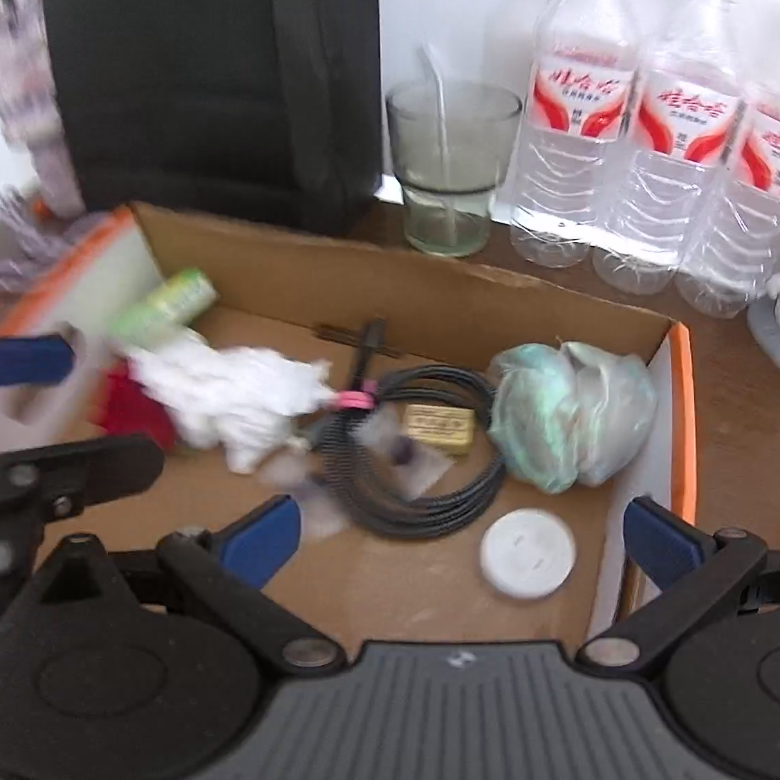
> Would a right-to-left scan of this photo reach the green tissue pack before the white disc?
no
> If the red flower located at column 131, row 407 were dragged vertically to the bottom of the photo, would the bottom-right quarter contain it?
no
> If the white disc is towed to the left on screen, is it being pulled toward the green tissue pack?
yes
